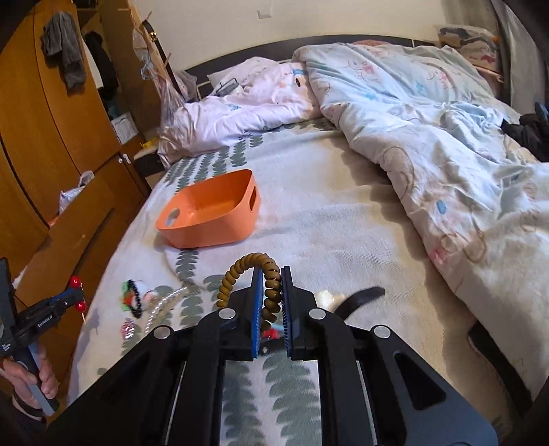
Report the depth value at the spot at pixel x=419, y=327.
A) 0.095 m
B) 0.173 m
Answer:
B) 0.173 m
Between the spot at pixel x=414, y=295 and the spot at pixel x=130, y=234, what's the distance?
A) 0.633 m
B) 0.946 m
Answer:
A) 0.633 m
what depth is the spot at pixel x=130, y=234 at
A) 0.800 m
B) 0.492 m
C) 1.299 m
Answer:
B) 0.492 m
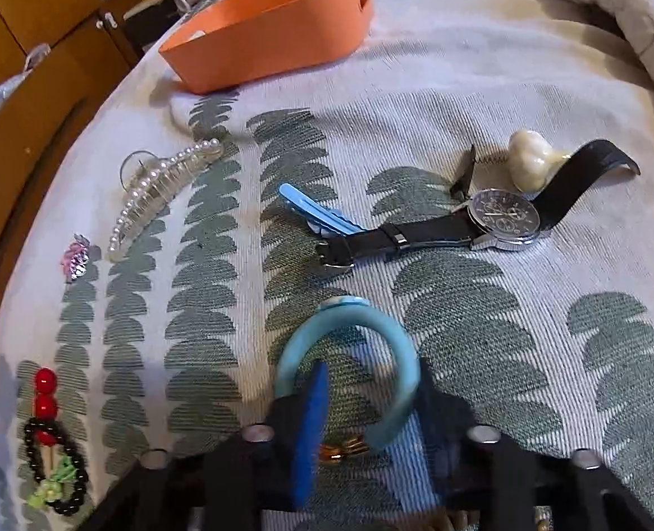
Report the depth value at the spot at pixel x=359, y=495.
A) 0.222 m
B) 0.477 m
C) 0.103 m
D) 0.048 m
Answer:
C) 0.103 m
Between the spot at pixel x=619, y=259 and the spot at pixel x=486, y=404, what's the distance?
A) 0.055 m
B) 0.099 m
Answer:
B) 0.099 m
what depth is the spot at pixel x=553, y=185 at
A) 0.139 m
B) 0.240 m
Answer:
A) 0.139 m
